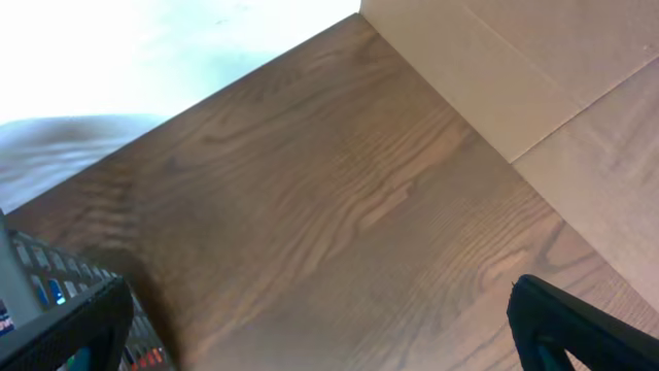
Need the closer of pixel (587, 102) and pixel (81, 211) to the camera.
pixel (587, 102)

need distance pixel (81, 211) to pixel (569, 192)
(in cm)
~75.6 centimeters

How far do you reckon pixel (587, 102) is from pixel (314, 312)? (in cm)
~44.8 centimeters

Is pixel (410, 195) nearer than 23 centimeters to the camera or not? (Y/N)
N

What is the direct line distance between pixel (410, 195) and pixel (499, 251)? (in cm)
~16.2 centimeters

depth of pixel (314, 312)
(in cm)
~48.3 centimeters

